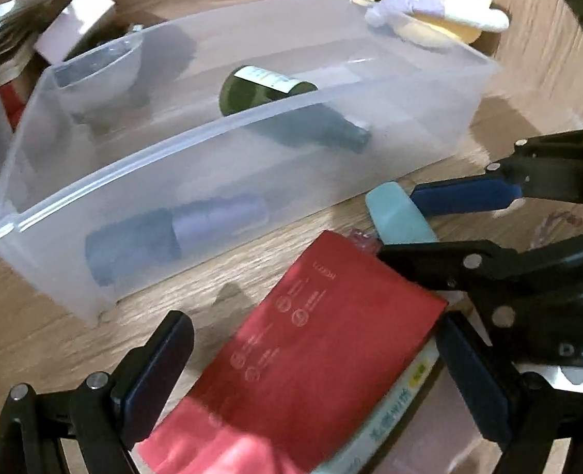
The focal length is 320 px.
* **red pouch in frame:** Yes
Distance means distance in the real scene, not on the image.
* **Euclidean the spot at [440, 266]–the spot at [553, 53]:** 36.2 cm
